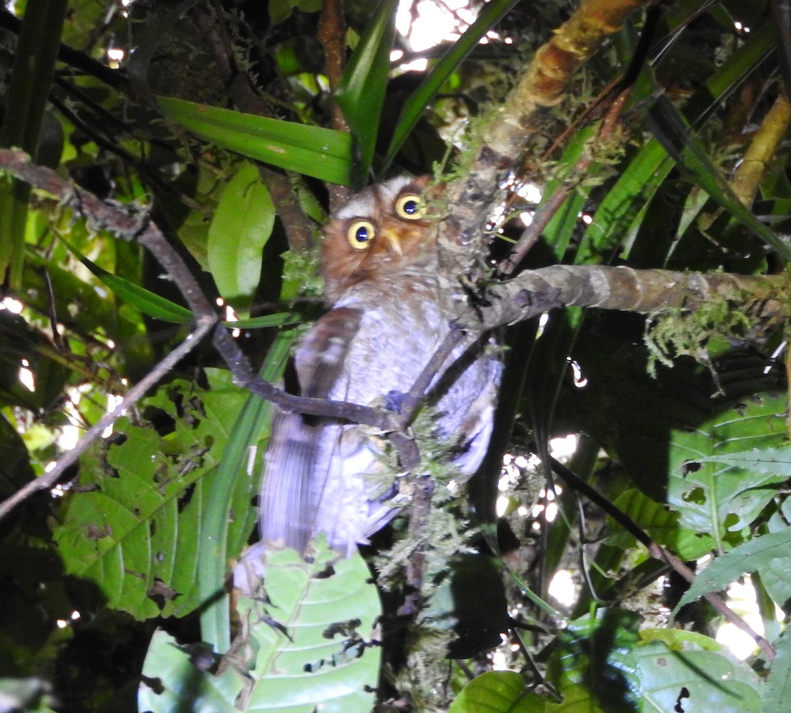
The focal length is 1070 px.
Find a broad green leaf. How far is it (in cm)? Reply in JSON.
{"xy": [224, 495], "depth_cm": 58.7}
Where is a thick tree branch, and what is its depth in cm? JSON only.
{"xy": [625, 291], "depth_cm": 53.7}
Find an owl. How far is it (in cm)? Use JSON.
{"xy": [370, 372], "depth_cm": 59.1}
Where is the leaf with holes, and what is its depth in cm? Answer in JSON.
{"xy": [153, 500], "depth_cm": 66.7}
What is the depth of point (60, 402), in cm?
79.9
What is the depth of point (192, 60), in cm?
72.5
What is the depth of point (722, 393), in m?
0.64
